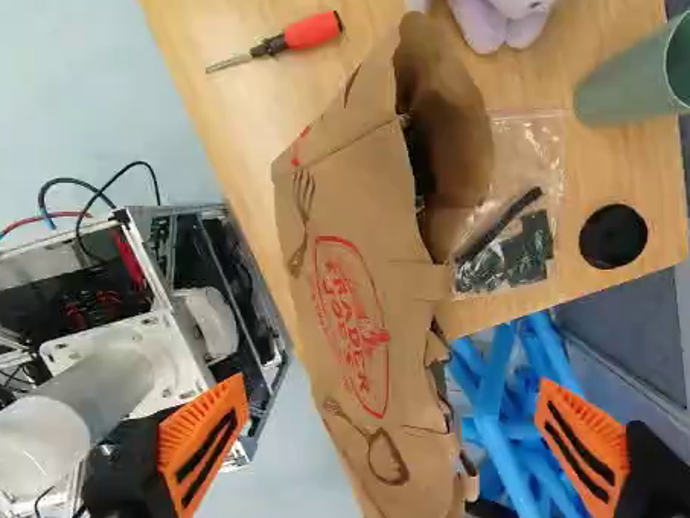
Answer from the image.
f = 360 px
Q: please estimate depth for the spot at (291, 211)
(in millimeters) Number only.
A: 364
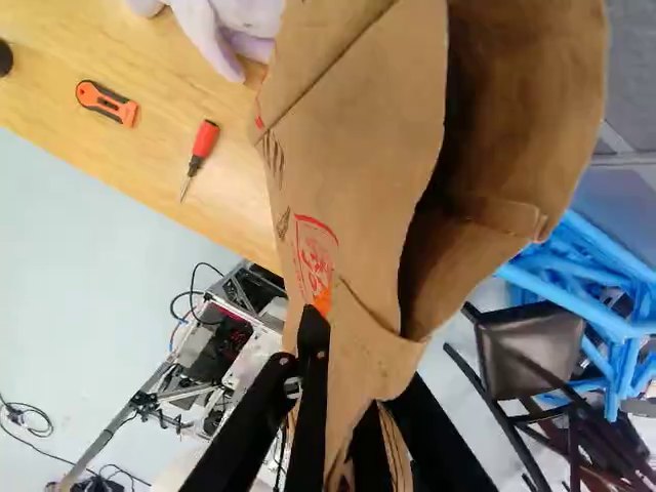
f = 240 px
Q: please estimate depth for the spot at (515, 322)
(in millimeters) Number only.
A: 894
